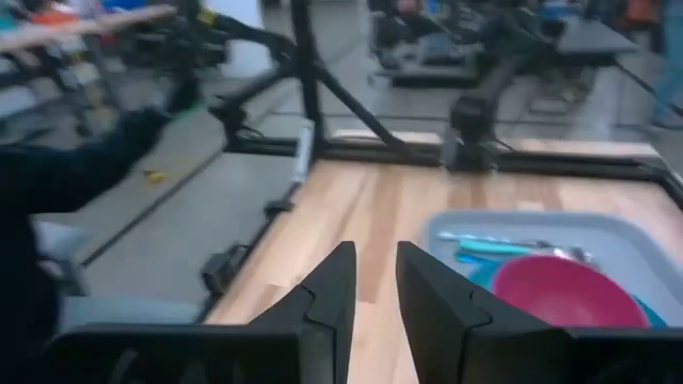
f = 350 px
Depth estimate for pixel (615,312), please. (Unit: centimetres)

Pixel (615,312) sits about 38.9 centimeters away.

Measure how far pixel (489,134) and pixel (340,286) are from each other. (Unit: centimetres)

That's roughly 76.5 centimeters.

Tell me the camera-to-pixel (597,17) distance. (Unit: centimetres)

Close to 135.3 centimeters.

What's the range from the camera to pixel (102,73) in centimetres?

Around 320.2 centimeters.

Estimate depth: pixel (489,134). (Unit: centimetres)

75.4 centimeters.

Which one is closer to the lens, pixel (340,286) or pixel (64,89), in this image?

I'd say pixel (340,286).

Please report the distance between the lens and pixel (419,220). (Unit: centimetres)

Pixel (419,220) sits about 65.0 centimeters away.

